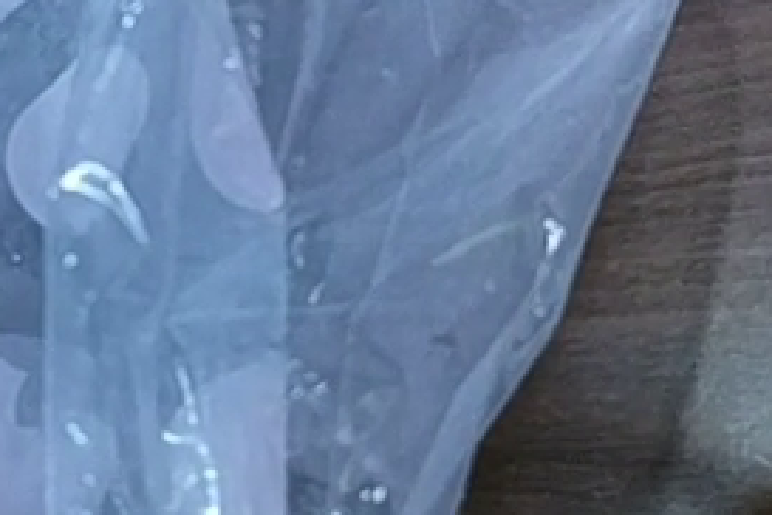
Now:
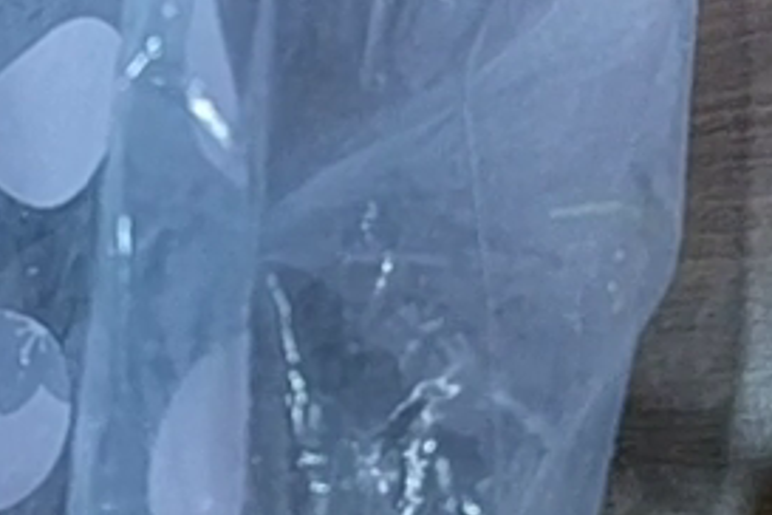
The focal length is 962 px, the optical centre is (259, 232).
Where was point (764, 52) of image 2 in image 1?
[750, 103]
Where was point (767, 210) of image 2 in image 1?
[751, 262]
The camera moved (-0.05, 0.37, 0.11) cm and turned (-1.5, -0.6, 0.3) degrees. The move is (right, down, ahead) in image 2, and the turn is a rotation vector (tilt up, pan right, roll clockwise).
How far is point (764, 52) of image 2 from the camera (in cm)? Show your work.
In image 1: (750, 103)
Lens distortion: too large to triangulate
Depth by eye ≈ 12.5 cm
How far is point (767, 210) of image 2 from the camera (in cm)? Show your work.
In image 1: (751, 262)
Lens distortion: too large to triangulate
Depth by eye ≈ 11.9 cm
